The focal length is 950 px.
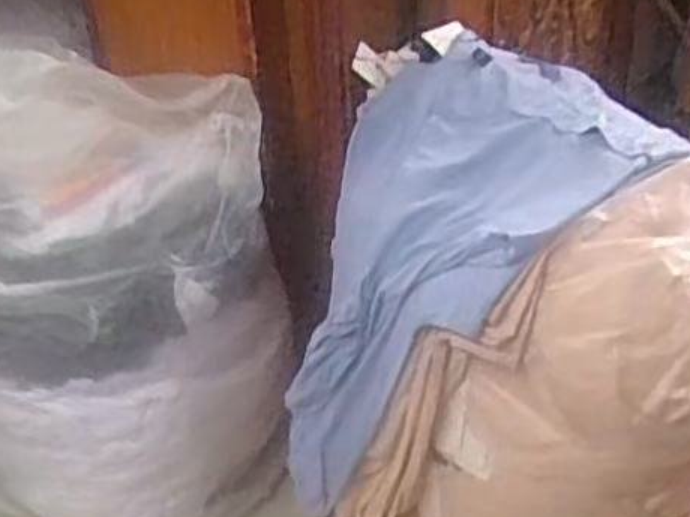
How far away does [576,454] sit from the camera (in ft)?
3.296

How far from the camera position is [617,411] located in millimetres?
983

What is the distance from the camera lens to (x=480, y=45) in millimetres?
1214

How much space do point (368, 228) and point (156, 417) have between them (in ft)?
1.131

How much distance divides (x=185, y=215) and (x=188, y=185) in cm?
3.4

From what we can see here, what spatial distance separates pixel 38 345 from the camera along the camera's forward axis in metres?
1.103

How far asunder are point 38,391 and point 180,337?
0.184m

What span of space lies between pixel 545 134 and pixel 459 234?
177 millimetres

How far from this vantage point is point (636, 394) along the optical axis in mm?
976

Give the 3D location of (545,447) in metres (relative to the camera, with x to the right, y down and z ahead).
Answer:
(0.217, 0.205, 1.017)

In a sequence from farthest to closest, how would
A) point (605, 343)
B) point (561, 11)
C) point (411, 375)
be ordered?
point (561, 11) > point (411, 375) > point (605, 343)

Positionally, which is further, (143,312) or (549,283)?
(143,312)

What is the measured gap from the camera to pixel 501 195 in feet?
3.505

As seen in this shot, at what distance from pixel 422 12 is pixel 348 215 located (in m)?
0.464

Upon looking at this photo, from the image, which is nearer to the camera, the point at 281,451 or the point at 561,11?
the point at 281,451

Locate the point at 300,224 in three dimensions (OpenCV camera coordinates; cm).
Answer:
(-5.9, -4.5, 128.1)

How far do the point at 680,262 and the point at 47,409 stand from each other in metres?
0.749

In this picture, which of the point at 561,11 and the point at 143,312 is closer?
the point at 143,312

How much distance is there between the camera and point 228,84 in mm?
1161

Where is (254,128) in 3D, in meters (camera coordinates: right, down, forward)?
(-0.108, -0.154, 1.160)

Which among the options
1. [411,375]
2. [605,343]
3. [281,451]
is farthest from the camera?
[281,451]

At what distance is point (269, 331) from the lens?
1234mm

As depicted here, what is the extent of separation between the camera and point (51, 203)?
3.592ft
